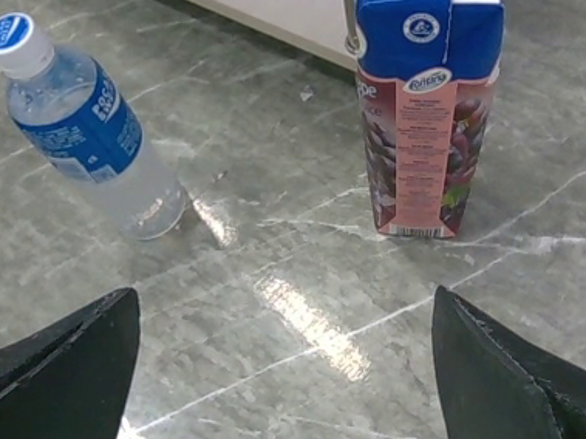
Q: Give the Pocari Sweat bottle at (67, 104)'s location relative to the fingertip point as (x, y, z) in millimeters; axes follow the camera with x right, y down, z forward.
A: (-132, -91, 203)
